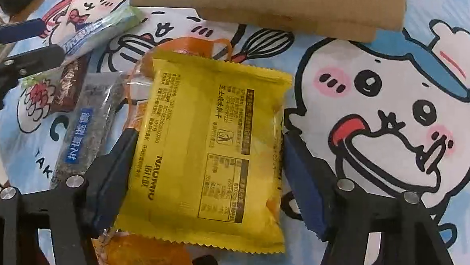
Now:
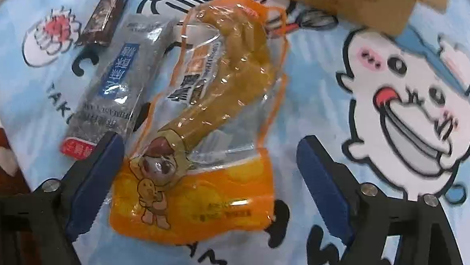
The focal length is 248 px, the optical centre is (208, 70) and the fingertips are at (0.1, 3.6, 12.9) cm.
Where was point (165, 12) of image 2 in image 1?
[119, 65]
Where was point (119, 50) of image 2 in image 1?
[78, 117]
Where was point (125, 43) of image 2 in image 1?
[82, 108]
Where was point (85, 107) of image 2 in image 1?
[58, 173]
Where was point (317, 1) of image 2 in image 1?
[265, 21]
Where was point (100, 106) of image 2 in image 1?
[67, 171]
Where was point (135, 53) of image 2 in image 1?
[89, 118]
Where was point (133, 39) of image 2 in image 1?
[89, 103]
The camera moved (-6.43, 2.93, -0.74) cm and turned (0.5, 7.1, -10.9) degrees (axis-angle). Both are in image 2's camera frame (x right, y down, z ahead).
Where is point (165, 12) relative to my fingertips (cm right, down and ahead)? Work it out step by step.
Same point in image 1: (119, 65)
Lens distortion: small
Without the rotation = (119, 65) rotated by (-0.5, -7.1, 10.9) degrees = (85, 46)
Disparity in x = 85 − 165 = -80 px
Pixels from centre = 85 − 208 = -123 px
Depth = (focal length × move right − pixels from centre × move ahead) ÷ disparity = (248 × (-6.43) − (-123) × (-0.74)) ÷ (-80) = (-1594.64 − 91.02) ÷ (-80) = -1685.66 ÷ (-80) = 21.1 cm
Right of the camera ≈ -3.7 cm
Down from the camera ≈ -5.1 cm
From the fingertips = (right, down, depth) − fingertips = (-3.7, -5.1, 21.1) − (0.1, 3.6, 12.9) = (-3.8, -8.7, 8.2) cm
Is that point where the fingertips would close? no
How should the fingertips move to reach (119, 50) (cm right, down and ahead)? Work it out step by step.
Same point in image 1: (78, 117)
Lens distortion: too large to triangulate
Estimated depth ≈ 16.5 cm
Right of the camera ≈ -6.2 cm
Down from the camera ≈ -1.4 cm
From the fingertips = (right, down, depth) − fingertips = (-6.2, -1.4, 16.5) − (0.1, 3.6, 12.9) = (-6.3, -5.0, 3.6) cm
Is that point where the fingertips would close? no
